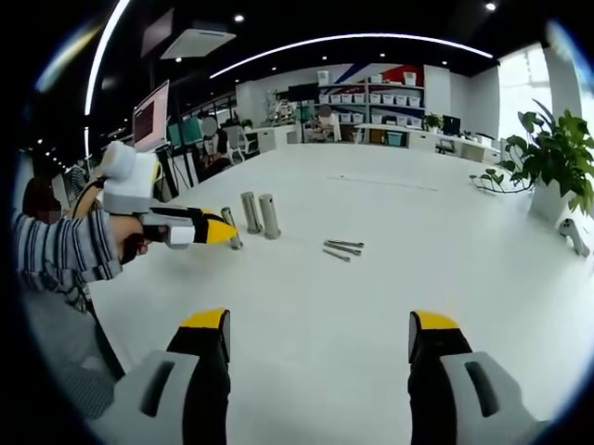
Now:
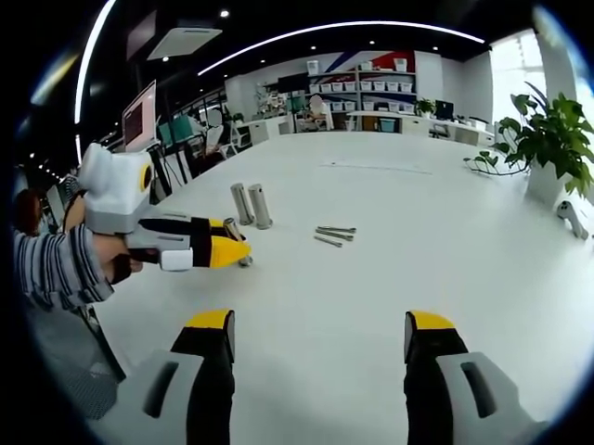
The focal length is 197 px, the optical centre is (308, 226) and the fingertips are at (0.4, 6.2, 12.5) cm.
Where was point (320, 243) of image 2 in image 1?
[328, 256]
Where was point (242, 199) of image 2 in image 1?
[252, 208]
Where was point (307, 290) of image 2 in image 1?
[313, 302]
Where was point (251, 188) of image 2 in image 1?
[261, 197]
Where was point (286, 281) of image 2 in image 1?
[292, 291]
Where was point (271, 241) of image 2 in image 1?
[279, 251]
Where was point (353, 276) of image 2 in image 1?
[359, 290]
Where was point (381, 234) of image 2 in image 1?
[388, 249]
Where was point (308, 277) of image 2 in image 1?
[315, 289]
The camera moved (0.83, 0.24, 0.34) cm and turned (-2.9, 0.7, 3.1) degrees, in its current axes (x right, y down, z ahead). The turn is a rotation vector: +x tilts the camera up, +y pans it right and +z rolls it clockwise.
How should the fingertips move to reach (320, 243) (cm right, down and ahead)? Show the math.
Same point in image 1: (328, 256)
Lens distortion: small
Corrected for the turn = (328, 256) rotated by (2.9, -0.7, -3.1) degrees = (327, 245)
Shift in x = 327 - 320 = 7 px, too small to triangulate
Depth by eye ≈ 24.7 cm
Right of the camera = (x - centre x) × depth / focal length = (320 - 308) × 24.7 / 197 = 1.5 cm
Down from the camera = (y - centre y) × depth / focal length = (243 - 226) × 24.7 / 197 = 2.1 cm
Offset = (right, down, depth) - fingertips = (1.5, 2.1, 24.7) - (0.4, 6.2, 12.5) = (1.1, -4.1, 12.2) cm
Would closing now pinch that exact spot? no
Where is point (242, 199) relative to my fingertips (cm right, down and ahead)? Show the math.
Same point in image 1: (252, 208)
Lens distortion: small
Corrected for the turn = (252, 208) rotated by (2.9, -0.7, -3.1) degrees = (248, 201)
Shift in x = 248 - 242 = 6 px, too small to triangulate
Depth by eye ≈ 28.4 cm
Right of the camera ≈ -9.9 cm
Down from the camera ≈ -4.1 cm
Offset = (right, down, depth) - fingertips = (-9.9, -4.1, 28.4) - (0.4, 6.2, 12.5) = (-10.3, -10.3, 15.9) cm
Would closing now pinch that exact spot? no
